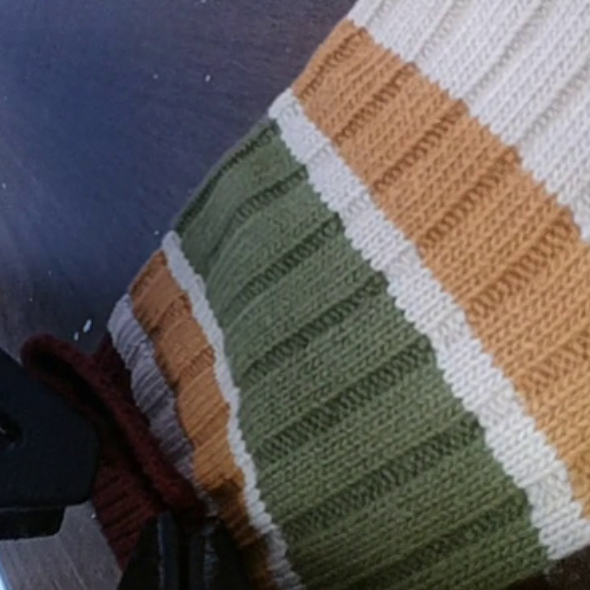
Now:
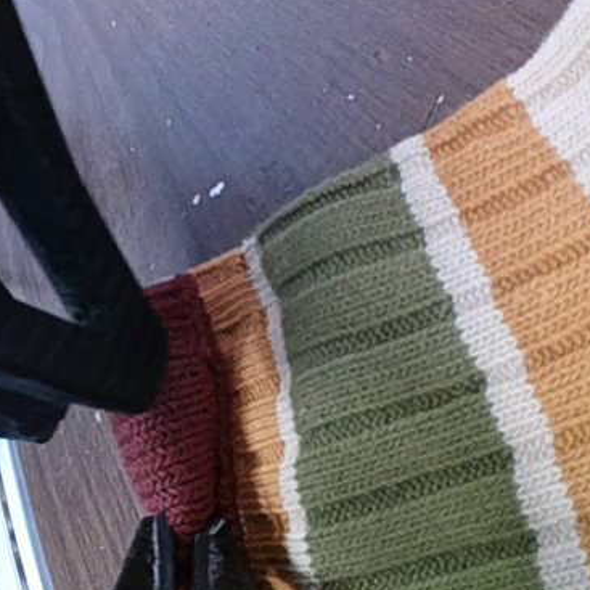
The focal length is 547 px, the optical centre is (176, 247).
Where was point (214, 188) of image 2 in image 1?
[85, 325]
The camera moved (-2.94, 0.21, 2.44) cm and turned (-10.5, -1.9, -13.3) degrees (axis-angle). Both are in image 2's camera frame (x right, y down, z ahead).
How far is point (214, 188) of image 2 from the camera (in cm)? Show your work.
In image 1: (85, 325)
Lens distortion: small
Without the rotation = (85, 325) rotated by (10.5, 1.9, 13.3) degrees = (100, 204)
Disparity in x = 100 − 214 = -114 px
Pixels from centre = 100 − 176 = -76 px
Depth = (focal length × move right − pixels from centre × move ahead) / disparity = (547 × (-2.94) − (-76) × 2.44) / (-114) = (-1608.18 − (-185.44)) / (-114) = -1422.74 / (-114) = 12.5 cm
